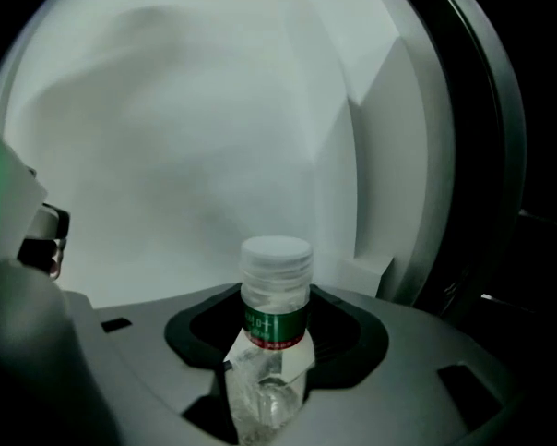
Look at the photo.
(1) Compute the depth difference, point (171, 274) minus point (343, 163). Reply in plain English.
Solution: Around -7.1 cm, I think.
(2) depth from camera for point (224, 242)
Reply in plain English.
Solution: I'd estimate 33.1 cm.
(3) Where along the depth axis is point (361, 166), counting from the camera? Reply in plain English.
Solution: 33.8 cm or so.
